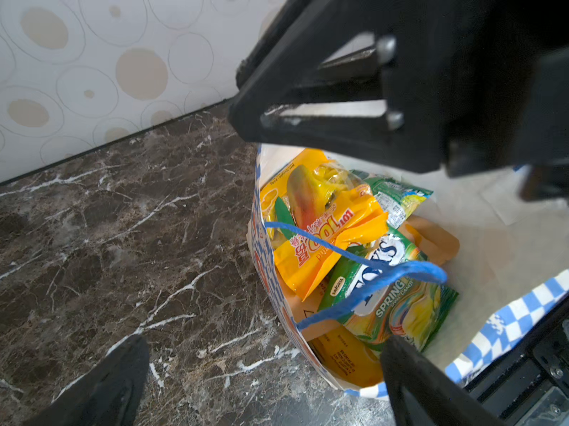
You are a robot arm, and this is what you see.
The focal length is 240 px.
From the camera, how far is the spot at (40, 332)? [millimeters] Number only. 355
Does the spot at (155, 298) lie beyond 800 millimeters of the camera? No.
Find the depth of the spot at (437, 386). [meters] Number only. 0.071
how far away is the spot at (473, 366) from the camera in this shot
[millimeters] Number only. 168
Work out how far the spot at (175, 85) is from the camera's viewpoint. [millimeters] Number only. 545
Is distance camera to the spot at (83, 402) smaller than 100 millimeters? Yes.
